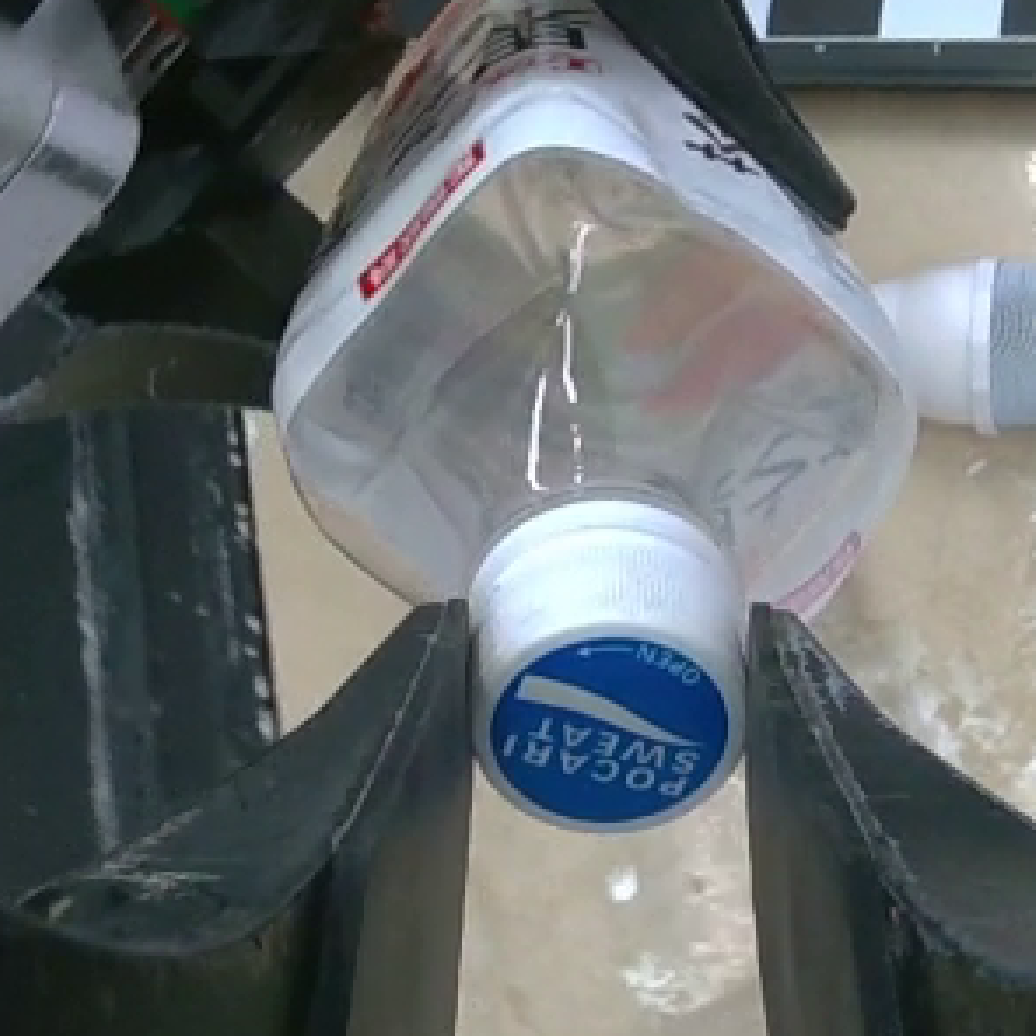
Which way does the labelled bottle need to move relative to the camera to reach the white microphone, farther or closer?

Farther

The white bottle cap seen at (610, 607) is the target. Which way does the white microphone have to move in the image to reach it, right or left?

Left

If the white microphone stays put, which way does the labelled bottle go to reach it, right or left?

Right

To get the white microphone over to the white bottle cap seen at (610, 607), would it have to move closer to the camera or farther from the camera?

Closer

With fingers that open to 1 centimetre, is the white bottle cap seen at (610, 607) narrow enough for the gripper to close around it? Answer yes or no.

No

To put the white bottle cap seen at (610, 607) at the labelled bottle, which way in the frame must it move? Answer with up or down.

Up

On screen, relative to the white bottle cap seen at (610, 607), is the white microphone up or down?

Up

